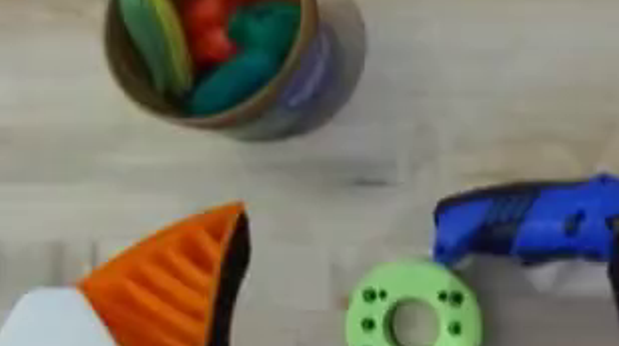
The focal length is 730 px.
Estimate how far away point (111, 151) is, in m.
0.566
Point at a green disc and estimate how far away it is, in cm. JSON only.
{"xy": [407, 281], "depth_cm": 47.6}
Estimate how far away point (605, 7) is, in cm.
50.2
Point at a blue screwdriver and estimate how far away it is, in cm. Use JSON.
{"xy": [537, 223], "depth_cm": 44.7}
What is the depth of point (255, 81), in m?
0.441
